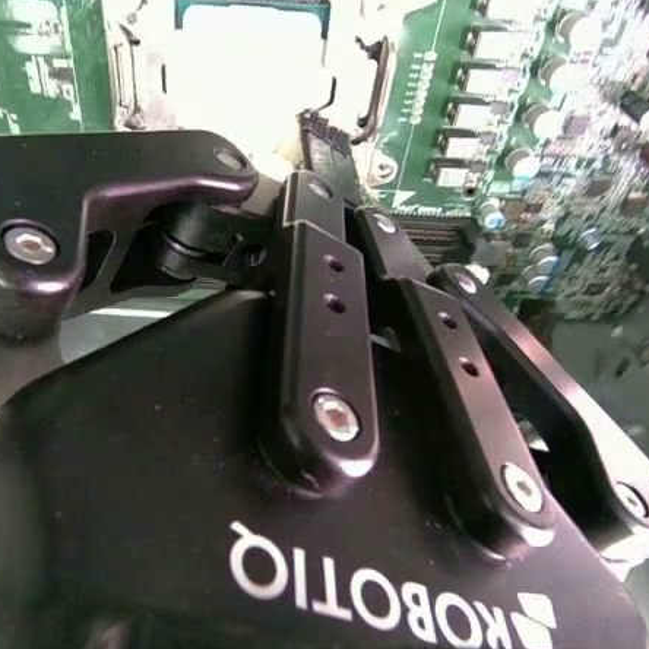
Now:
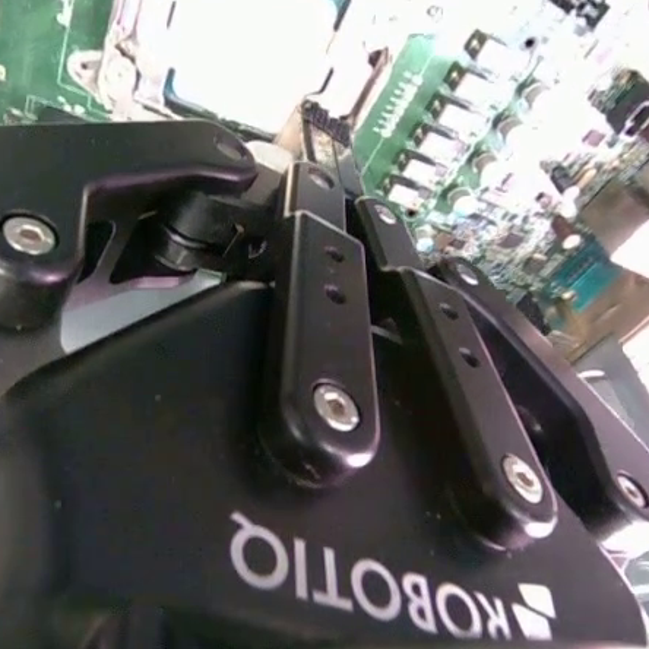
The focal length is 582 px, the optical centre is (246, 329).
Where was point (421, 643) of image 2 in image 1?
on the gripper
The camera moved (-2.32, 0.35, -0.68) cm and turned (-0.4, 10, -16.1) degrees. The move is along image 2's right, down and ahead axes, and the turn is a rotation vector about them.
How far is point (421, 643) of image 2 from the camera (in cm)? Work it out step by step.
Same point in image 1: it moves with the camera, so can't triangulate
Depth by eye: about 6.4 cm
